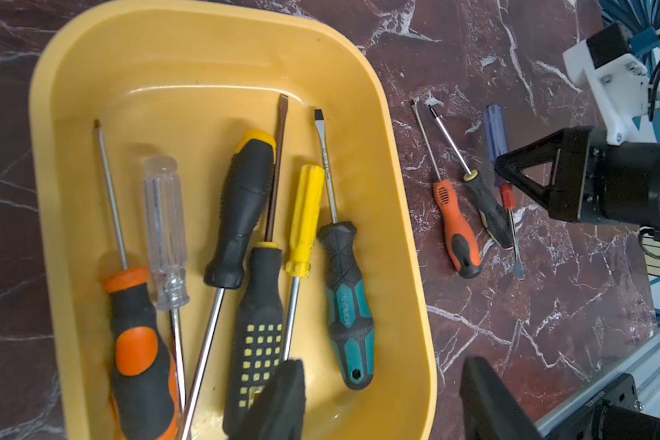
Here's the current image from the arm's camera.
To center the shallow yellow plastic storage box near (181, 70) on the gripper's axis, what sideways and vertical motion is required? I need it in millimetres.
left by 114 and up by 42

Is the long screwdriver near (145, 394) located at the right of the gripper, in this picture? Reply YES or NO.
NO

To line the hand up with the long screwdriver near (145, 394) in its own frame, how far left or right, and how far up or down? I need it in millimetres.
left by 108 and down by 72

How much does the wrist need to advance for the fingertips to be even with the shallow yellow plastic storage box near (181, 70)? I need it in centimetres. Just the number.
14.4

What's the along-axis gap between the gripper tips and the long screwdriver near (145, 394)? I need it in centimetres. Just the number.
4.1

